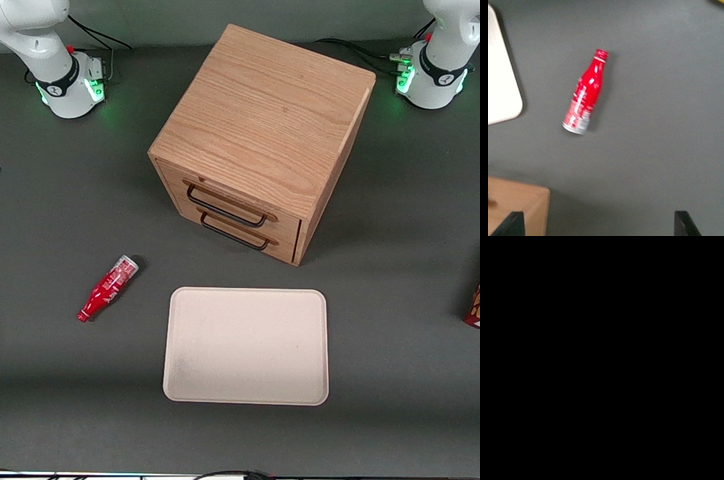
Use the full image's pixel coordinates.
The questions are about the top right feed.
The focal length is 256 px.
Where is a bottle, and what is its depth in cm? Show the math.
Location: (584, 94)
Edge pixels: (572, 132), (603, 50)
Size in pixels = √((603 - 572)² + (132 - 50)²) = 88 px
Actual size ≈ 18.6 cm
Distance = focal length · actual size / size in pixels = 256 · 18.6 / 88 = 54.1 cm
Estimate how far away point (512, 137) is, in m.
0.598
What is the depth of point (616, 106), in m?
0.575
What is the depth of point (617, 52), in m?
0.556
